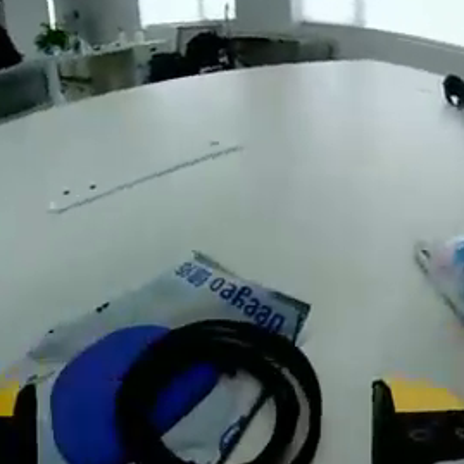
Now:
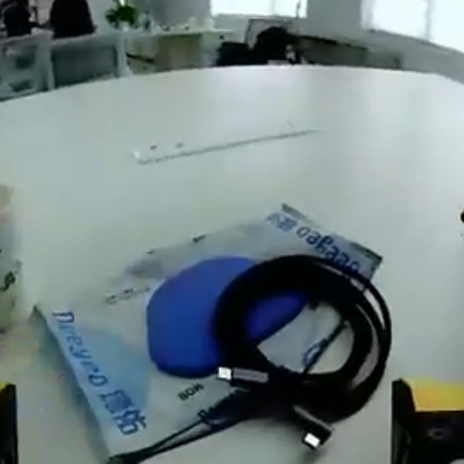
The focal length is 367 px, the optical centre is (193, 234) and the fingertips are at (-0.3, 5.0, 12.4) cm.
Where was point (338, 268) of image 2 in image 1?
[256, 328]
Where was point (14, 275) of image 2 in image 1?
out of view
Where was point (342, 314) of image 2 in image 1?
[263, 383]
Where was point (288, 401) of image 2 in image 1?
out of view
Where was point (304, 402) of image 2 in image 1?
out of view
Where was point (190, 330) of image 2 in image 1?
[96, 419]
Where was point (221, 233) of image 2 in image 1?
[127, 298]
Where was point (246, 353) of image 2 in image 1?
[150, 448]
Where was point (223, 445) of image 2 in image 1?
out of view
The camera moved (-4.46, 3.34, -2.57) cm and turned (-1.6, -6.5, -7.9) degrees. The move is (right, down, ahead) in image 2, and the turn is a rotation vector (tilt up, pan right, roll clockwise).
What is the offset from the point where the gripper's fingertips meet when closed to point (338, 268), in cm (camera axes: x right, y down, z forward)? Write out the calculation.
In image 1: (256, 328)
Lens distortion: small
Without the rotation = (256, 328) rotated by (1.6, 6.5, 7.9) degrees = (286, 330)
Disparity in y = 330 - 268 = 62 px
Pixels from centre = 330 - 234 = 96 px
Depth = (focal length * move down - pixels from centre * move ahead) / disparity = (367 * 3.34 - 96 * (-2.57)) / 62 = (1225.78 - (-246.72)) / 62 = 1472.5 / 62 = 23.8 cm
Right of the camera ≈ 10.1 cm
Down from the camera ≈ 2.3 cm
Offset = (right, down, depth) - fingertips = (10.1, 2.3, 23.8) - (-0.3, 5.0, 12.4) = (10.4, -2.7, 11.4) cm
Between the fingers? no
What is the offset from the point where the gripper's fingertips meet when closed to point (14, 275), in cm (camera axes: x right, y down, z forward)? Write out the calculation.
In image 1: out of view, so can't triangulate
Depth ≈ 20.9 cm
Right of the camera ≈ -11.2 cm
Down from the camera ≈ 2.5 cm
Offset = (right, down, depth) - fingertips = (-11.2, 2.5, 20.9) - (-0.3, 5.0, 12.4) = (-10.9, -2.5, 8.5) cm
Between the fingers? no
